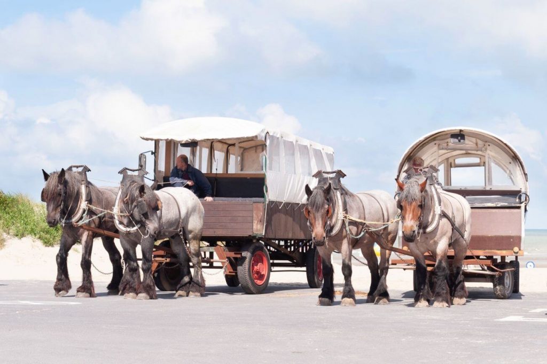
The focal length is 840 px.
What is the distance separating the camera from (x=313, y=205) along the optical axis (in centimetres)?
1264

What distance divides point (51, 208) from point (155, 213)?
1745 millimetres

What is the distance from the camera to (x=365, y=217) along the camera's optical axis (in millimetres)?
13406

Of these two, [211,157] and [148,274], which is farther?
[211,157]

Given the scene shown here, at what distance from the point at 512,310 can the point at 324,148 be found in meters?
7.86

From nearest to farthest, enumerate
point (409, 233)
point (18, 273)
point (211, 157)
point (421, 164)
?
point (409, 233), point (421, 164), point (211, 157), point (18, 273)

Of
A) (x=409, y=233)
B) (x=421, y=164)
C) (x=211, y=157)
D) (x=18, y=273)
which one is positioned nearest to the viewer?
(x=409, y=233)

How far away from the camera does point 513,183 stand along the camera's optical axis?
51.4 feet

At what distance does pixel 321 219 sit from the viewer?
1260 cm

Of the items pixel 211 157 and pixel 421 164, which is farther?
pixel 211 157

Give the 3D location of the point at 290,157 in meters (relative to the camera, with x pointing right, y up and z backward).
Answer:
(0.35, 0.49, -17.12)

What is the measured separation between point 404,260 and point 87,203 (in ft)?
18.1

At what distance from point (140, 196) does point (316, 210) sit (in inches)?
119

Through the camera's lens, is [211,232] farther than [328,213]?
Yes

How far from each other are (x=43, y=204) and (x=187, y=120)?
18114 mm

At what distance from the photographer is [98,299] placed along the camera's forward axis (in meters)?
14.0

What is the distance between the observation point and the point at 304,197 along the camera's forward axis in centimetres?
1811

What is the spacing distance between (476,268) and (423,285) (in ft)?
50.5

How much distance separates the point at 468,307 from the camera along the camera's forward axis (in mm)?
12836

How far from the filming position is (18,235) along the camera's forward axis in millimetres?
27891

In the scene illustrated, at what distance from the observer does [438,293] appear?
12.5 meters

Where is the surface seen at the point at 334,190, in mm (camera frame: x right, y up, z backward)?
(937, -132, -12938)

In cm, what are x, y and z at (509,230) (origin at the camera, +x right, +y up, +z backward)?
(410, -83, -1452)
